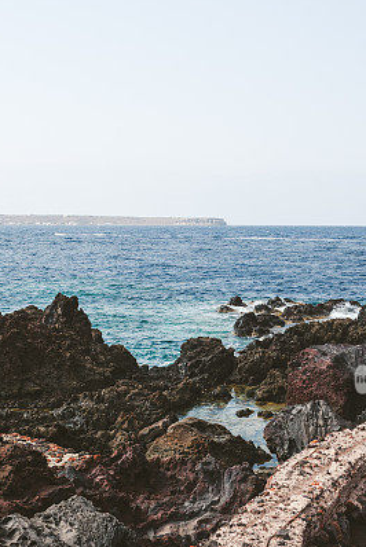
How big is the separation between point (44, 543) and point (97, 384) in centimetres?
1211

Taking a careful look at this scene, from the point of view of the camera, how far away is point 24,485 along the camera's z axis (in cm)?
558

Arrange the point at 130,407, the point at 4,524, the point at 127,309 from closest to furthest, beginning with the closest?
the point at 4,524 < the point at 130,407 < the point at 127,309

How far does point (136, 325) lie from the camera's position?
2962 centimetres

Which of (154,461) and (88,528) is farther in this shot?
(154,461)

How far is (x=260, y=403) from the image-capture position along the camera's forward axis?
15.8 meters

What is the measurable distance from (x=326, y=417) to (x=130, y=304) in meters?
25.8

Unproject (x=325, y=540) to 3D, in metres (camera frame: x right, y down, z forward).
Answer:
(1.07, 2.00, 4.82)

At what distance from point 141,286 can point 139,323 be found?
14846 millimetres

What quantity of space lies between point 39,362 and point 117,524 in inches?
467

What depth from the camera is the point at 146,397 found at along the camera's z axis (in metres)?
14.6

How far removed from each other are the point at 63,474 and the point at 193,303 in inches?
1183

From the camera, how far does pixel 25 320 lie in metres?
16.5

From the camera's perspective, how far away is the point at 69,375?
15.9m

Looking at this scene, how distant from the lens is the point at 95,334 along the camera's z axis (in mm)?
19647

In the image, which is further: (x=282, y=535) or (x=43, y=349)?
(x=43, y=349)

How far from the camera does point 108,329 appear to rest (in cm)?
2850

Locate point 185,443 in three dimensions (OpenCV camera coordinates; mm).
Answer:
(29, 2685, 10455)

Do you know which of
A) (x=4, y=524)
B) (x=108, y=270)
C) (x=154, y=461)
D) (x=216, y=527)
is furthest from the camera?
(x=108, y=270)

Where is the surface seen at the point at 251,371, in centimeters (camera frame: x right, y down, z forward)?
(179, 259, 1754)

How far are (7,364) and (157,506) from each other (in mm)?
9697

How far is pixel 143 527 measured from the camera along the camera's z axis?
6191 millimetres

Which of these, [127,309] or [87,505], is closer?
[87,505]
